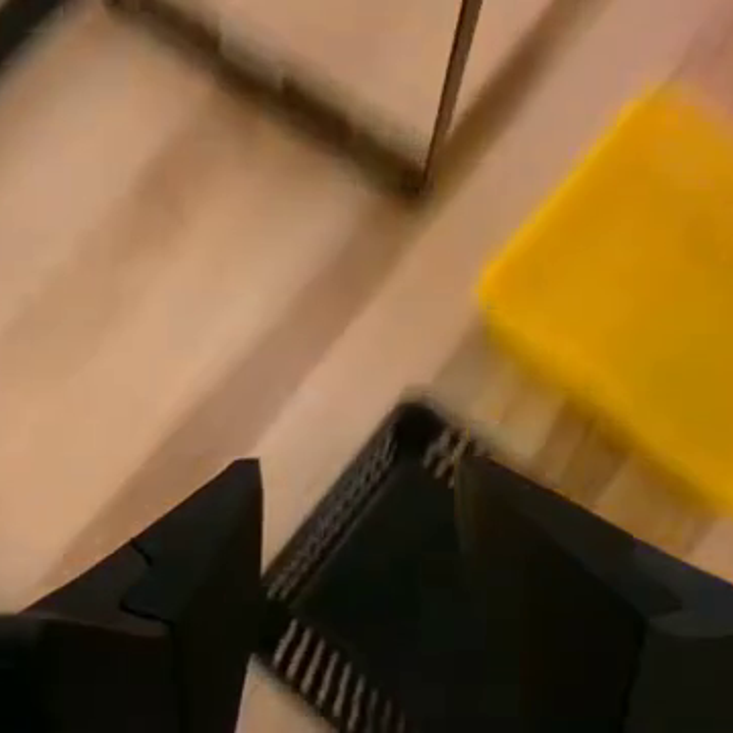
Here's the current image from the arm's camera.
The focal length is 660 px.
Prompt: Is the gap between the fingertips and the yellow basket at (701, 294) smaller than 20 inches? True or false?
Response: true

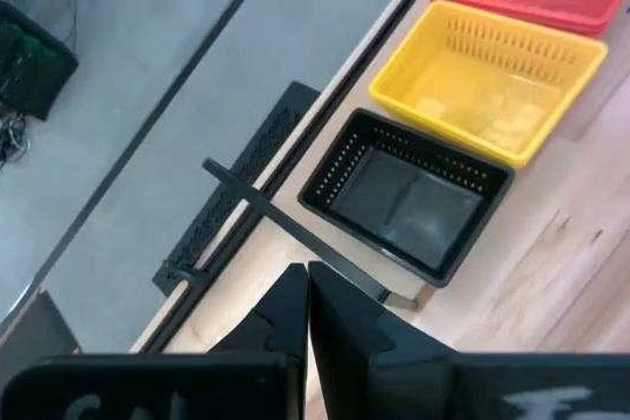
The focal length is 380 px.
Prompt: Is the gap between the fingertips and the yellow basket at (484, 75) smaller than 7 inches? True or false?
Response: false

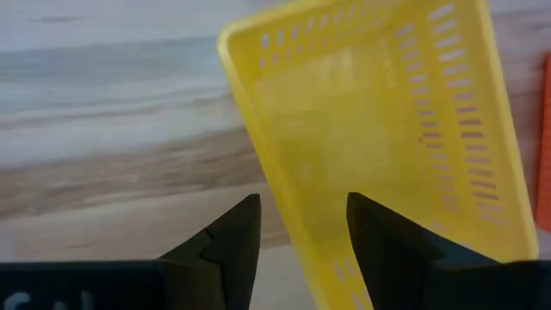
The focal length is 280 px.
Prompt: Is the gap between the fingertips and the yellow basket at (366, 78) smaller than 2.2 inches? True or false?
Response: false

